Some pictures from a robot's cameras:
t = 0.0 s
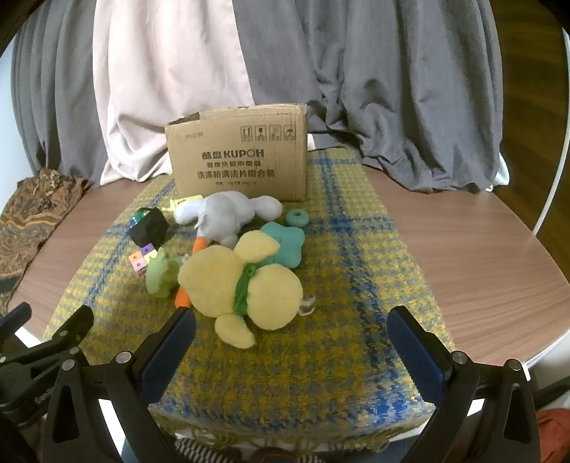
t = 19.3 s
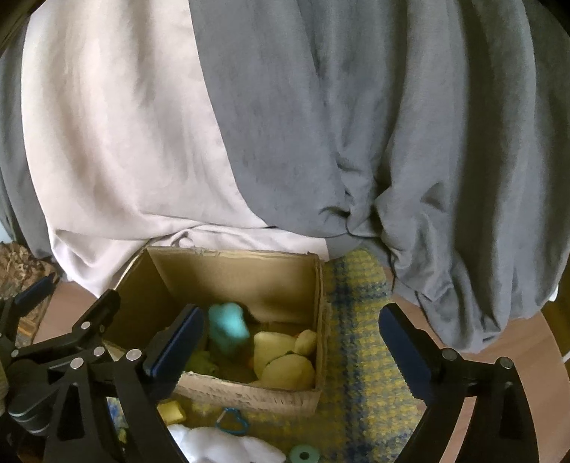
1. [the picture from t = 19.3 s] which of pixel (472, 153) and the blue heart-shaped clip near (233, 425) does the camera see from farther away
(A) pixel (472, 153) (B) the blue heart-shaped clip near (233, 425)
A
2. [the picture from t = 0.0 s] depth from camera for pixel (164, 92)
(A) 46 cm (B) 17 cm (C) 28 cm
A
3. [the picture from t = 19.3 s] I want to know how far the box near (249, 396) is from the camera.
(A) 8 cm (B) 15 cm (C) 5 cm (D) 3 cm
B
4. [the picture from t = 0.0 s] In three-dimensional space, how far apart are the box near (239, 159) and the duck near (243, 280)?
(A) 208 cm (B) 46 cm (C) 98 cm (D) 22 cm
D
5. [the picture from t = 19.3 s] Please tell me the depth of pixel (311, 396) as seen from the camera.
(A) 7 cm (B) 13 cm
B
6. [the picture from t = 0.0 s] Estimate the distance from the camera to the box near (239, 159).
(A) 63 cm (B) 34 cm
B
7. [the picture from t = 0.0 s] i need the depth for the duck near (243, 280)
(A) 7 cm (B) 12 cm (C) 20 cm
C
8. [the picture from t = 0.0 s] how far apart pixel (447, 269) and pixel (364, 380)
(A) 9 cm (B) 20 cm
B
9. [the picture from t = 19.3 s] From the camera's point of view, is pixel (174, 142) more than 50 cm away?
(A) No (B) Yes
A
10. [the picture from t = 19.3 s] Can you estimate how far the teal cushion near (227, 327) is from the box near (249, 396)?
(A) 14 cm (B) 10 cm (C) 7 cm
A
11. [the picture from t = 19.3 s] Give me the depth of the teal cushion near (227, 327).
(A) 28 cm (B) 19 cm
A
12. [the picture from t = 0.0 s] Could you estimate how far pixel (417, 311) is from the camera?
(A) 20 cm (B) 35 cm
A
